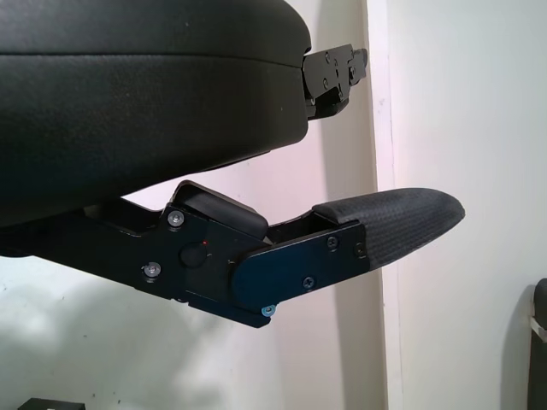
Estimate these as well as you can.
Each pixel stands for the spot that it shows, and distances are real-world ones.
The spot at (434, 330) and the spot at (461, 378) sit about 11.5cm from each other.
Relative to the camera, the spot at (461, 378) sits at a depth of 61.3cm.
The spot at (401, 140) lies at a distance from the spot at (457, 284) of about 27.1cm.
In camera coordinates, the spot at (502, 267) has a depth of 57.0cm.
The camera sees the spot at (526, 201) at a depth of 54.8cm.
